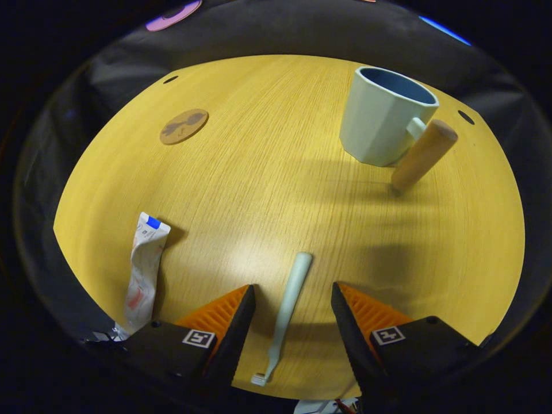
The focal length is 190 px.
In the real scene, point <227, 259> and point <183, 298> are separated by 0.07 meters, point to point.
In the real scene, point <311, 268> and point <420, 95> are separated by 0.22 meters, point to point.
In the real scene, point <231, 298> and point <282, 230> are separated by 0.08 meters, point to point.
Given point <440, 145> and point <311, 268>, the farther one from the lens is point <311, 268>.
